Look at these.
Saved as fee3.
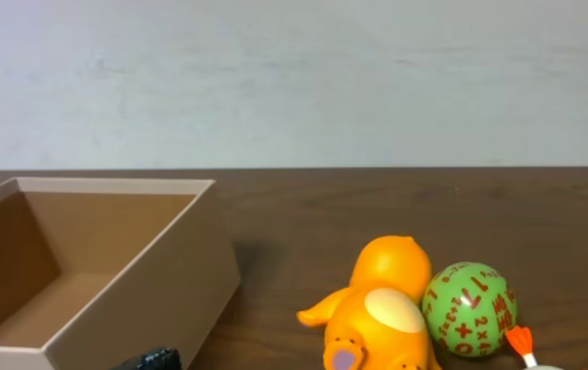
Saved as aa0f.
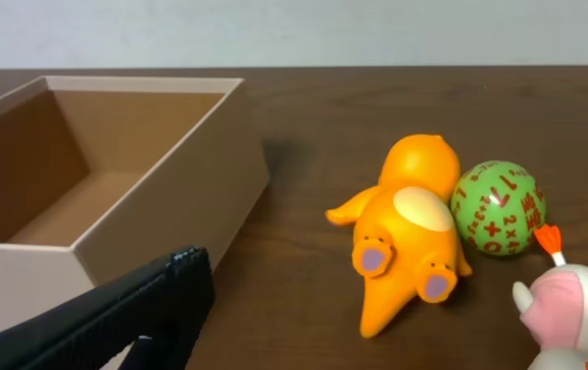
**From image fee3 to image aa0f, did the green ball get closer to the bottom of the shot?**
no

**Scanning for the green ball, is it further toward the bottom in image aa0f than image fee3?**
no

